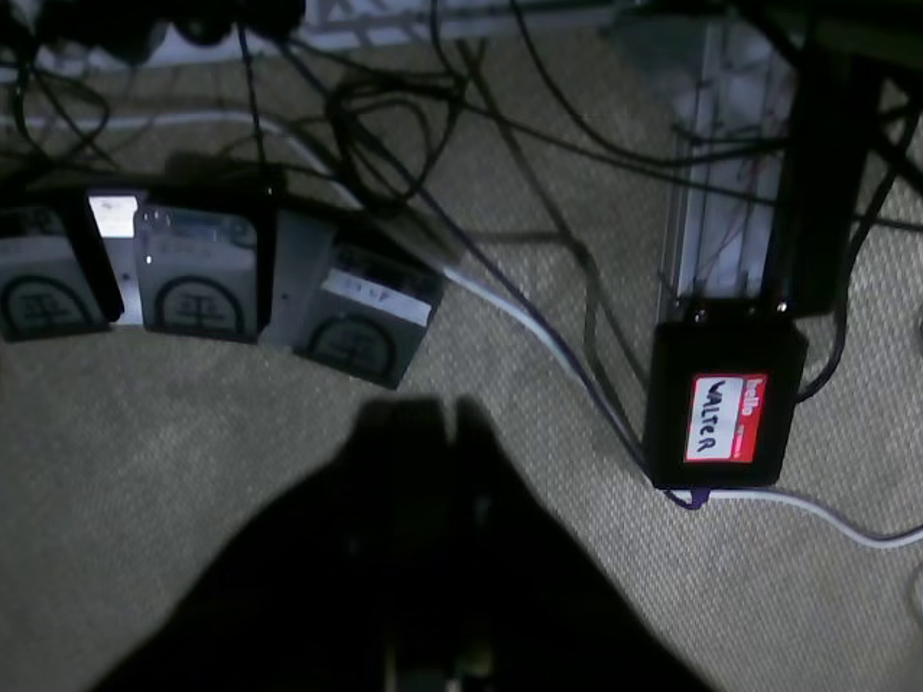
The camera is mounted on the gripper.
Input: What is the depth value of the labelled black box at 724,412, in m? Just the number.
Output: 0.587
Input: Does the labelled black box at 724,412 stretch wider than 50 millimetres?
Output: yes
